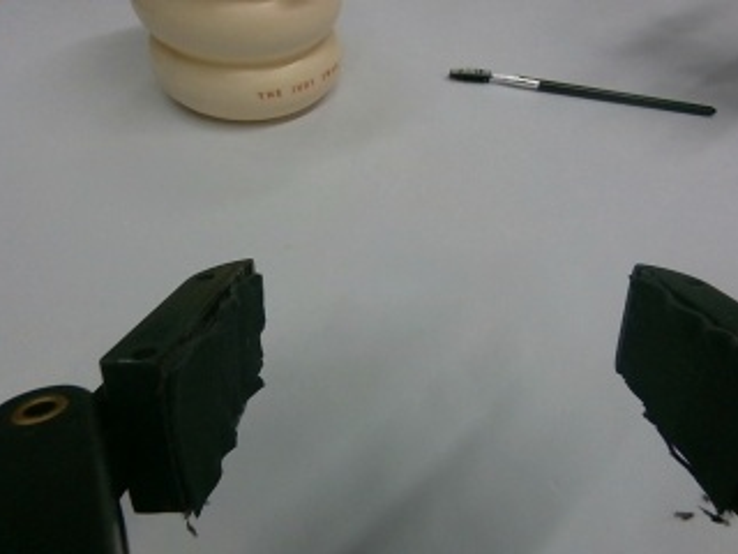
How much distance separates the camera from pixel (49, 340) (cm)? Round it. Leave out the unit.
19
Using depth, how far is pixel (520, 515) from pixel (545, 47) (cm)? Round it. Leave out the unit.
31
In three-dimensional space, how far apart are pixel (224, 442) and pixel (639, 347) (cm)? Round it. Leave out the unit.
7
Of pixel (224, 442) and pixel (520, 515), which has the smaller depth?
pixel (224, 442)
What depth would a depth sensor at the camera report for pixel (545, 47) (cm)? Round it. Leave out the unit.
34
Camera-to-pixel (639, 347) range (cm)? Round it. Leave out the unit.
9
I need to know: is pixel (425, 91) nearer the camera than pixel (298, 331) is? Write 1 for yes and 0 for no.
0
